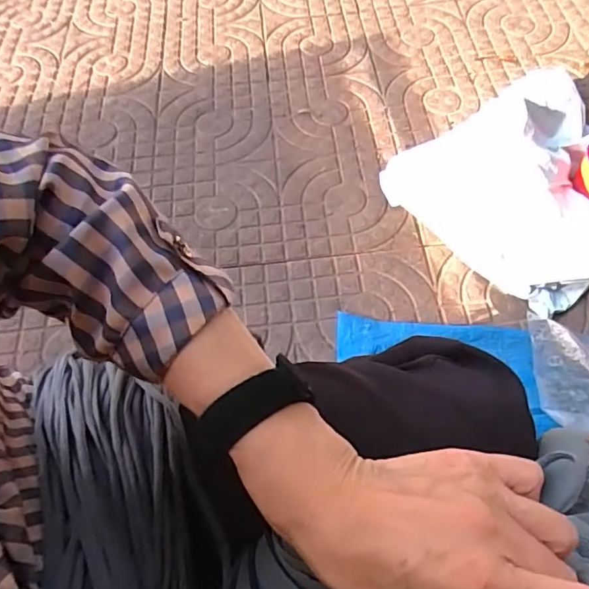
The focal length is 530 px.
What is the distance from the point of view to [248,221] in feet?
3.313

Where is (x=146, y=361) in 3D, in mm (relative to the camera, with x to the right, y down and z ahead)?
(-70, 32, 255)

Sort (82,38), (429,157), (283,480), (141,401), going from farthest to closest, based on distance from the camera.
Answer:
(82,38), (429,157), (141,401), (283,480)

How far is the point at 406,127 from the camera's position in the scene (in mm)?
1115

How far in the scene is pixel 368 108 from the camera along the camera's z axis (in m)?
1.147

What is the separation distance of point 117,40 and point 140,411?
1.302 meters

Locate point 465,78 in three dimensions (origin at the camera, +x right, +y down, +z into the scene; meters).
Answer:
(0.399, -0.501, 1.201)

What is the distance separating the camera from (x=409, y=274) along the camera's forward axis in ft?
3.041

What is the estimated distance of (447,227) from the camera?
94.6cm

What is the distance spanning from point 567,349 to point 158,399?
59.4cm

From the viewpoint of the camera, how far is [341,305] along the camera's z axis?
908 mm

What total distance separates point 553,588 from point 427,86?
1158 millimetres

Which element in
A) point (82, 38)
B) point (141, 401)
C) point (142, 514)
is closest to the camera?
point (142, 514)

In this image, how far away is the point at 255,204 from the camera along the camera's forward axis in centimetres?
102.7

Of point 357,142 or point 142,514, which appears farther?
point 357,142

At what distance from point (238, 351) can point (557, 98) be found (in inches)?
39.12

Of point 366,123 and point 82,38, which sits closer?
point 366,123

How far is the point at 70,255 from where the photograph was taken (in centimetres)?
24.8

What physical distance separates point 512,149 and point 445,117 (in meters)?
0.235

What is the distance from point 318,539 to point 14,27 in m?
1.658

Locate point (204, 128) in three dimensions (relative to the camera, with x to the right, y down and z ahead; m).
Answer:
(-0.196, -0.365, 1.160)

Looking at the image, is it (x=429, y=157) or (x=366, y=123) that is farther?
(x=366, y=123)

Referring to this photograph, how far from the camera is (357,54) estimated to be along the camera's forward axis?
1.256m
